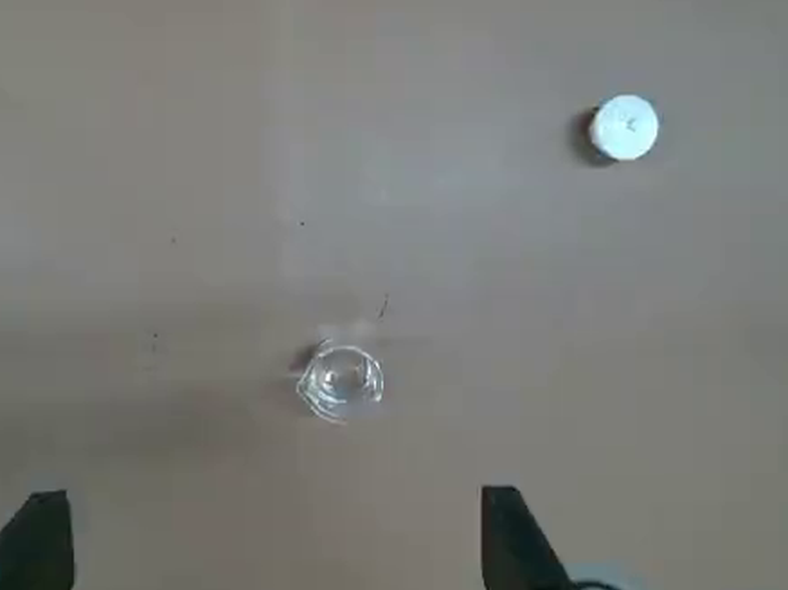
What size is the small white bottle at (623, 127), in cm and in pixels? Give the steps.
Actual size ≈ 5.8 cm
Endpoints: (587, 127), (659, 127)
Apparent size = 659 - 587 = 72 px
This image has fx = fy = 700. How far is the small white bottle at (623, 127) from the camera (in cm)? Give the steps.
Depth = focal length · actual size / apparent size = 700 · 5.8 / 72 = 56.4 cm
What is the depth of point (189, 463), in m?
0.591
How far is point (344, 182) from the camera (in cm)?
58.7
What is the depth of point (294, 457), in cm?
59.0
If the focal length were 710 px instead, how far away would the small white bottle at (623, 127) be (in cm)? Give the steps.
Depth = focal length · actual size / apparent size = 710 · 5.8 / 72 = 57.2 cm
